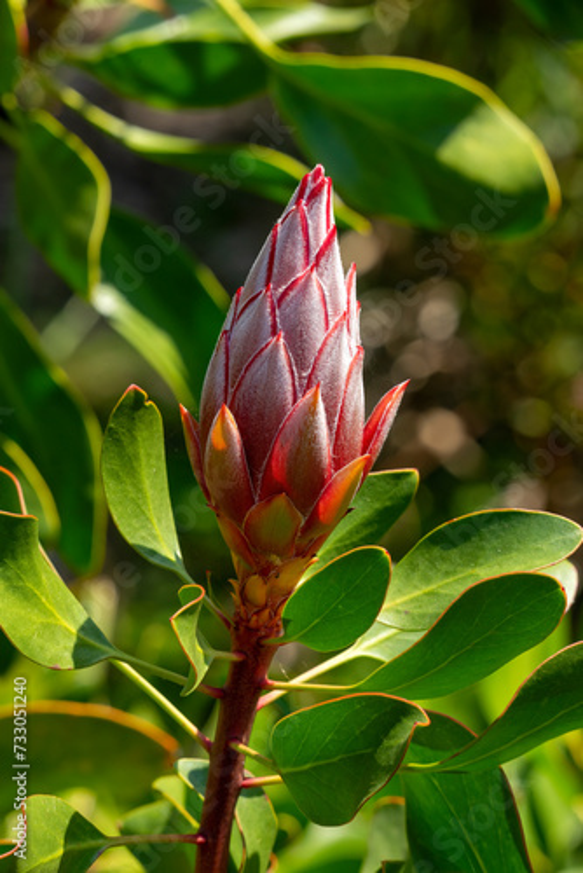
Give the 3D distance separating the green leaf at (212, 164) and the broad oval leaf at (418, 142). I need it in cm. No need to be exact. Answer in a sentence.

That's roughly 6 cm.

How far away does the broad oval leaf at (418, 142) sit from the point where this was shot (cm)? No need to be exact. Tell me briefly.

41 cm.

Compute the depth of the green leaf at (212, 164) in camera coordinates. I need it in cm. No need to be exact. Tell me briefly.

44 cm or so.

